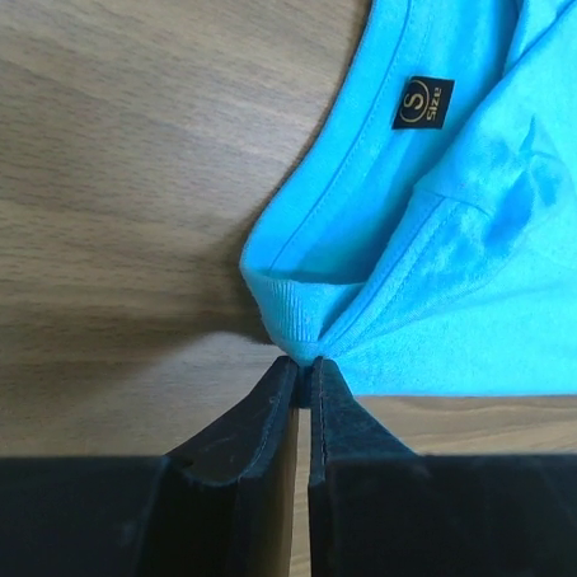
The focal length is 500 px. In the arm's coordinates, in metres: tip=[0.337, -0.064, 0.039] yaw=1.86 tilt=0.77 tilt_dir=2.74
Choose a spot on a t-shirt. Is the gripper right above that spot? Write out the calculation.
T-shirt: at (533, 247)
Going straight down, the gripper lands at: (266, 337)
Error right in the picture: about 0.115 m
Error up in the picture: about 0.022 m
Picture right, in the arm's axes = (cos(yaw), sin(yaw)) = (cos(1.86), sin(1.86)) = (-0.285, 0.958)
Picture up, in the arm's axes = (-sin(yaw), cos(yaw)) = (-0.958, -0.285)
Move = error right * picture right + error up * picture up = 0.115 * (-0.285, 0.958) + 0.022 * (-0.958, -0.285) = (-0.054, 0.104) m
Target = tip + move = (0.337, -0.064) + (-0.054, 0.104) = (0.283, 0.040) m
Length of the move = sqrt((-0.054)^2 + 0.104^2) = 0.117 m
Lined up (within 0.02 m)? 0.117 >= 0.02, so no
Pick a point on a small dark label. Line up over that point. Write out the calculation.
Small dark label: at (426, 101)
Going straight down, the gripper lands at: (266, 337)
Error right in the picture: about 0.055 m
Error up in the picture: about 0.077 m
Picture right, in the arm's axes = (cos(yaw), sin(yaw)) = (cos(1.86), sin(1.86)) = (-0.285, 0.958)
Picture up, in the arm's axes = (-sin(yaw), cos(yaw)) = (-0.958, -0.285)
Move = error right * picture right + error up * picture up = 0.055 * (-0.285, 0.958) + 0.077 * (-0.958, -0.285) = (-0.089, 0.031) m
Target = tip + move = (0.337, -0.064) + (-0.089, 0.031) = (0.248, -0.033) m
Length of the move = sqrt((-0.089)^2 + 0.031^2) = 0.094 m
Lined up already (within 0.02 m)? 0.094 >= 0.02, so no
